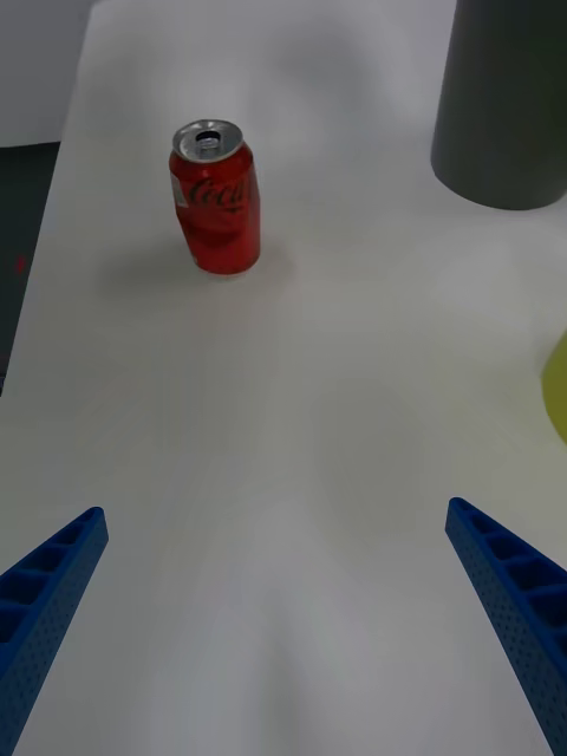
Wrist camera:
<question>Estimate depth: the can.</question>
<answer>The can sits about 35.7 centimetres away.</answer>
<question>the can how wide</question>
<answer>Looks like 6.9 centimetres.</answer>
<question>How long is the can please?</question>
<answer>12.7 centimetres or so.</answer>
